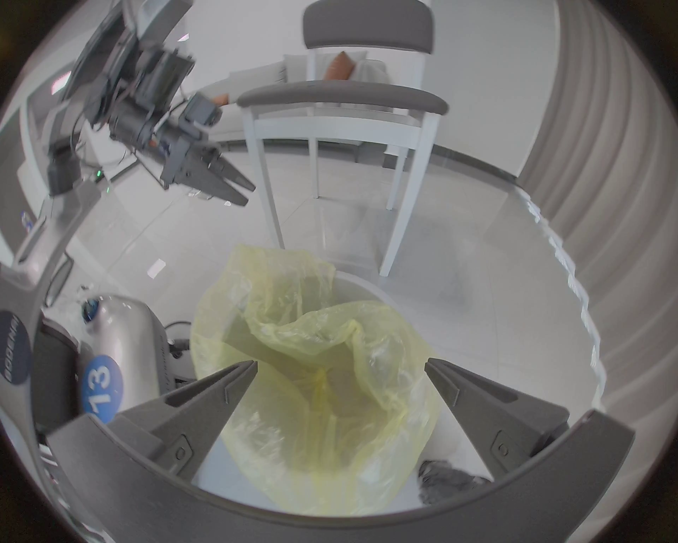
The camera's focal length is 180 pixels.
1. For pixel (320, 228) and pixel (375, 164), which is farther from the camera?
Pixel (375, 164)
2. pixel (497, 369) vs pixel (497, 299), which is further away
Pixel (497, 299)
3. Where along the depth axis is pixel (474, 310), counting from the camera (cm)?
47.8 centimetres
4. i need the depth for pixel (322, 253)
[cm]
60.8 centimetres
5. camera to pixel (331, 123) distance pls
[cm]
26.6 centimetres
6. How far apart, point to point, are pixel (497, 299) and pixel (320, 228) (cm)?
68.5 centimetres
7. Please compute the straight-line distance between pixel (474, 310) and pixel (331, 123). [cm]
60.7 centimetres
